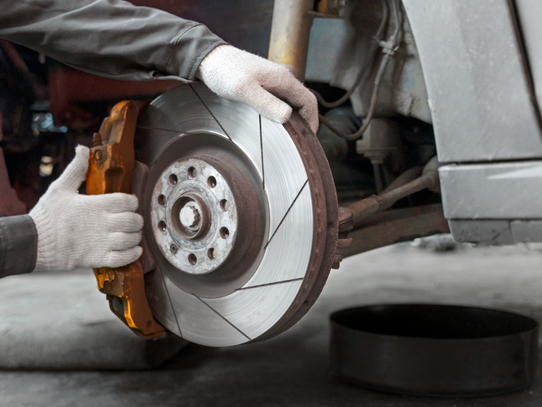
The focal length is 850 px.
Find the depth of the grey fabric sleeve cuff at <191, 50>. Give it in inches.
42.9 in
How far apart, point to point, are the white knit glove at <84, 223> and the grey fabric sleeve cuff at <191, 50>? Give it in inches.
10.6 in
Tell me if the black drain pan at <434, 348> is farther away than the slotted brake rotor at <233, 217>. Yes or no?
Yes
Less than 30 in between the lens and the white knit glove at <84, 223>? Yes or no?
No
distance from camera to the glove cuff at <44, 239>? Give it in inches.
43.9 in
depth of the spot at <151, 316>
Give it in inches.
46.4 in
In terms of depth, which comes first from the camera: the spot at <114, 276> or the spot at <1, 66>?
The spot at <114, 276>
